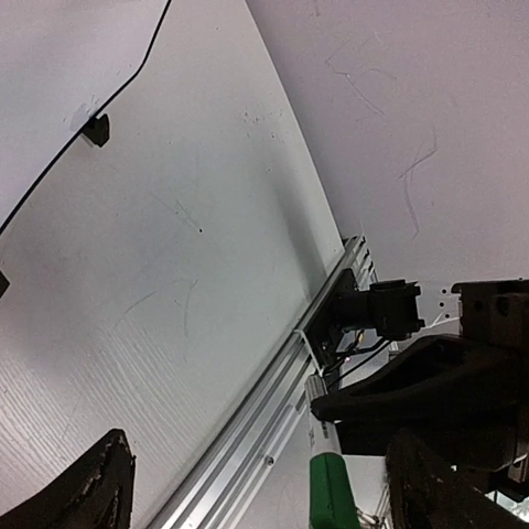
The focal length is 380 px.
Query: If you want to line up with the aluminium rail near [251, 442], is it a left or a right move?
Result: left
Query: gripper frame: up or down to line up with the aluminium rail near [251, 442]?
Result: down
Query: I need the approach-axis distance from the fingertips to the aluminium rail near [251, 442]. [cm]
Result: about 20.3 cm
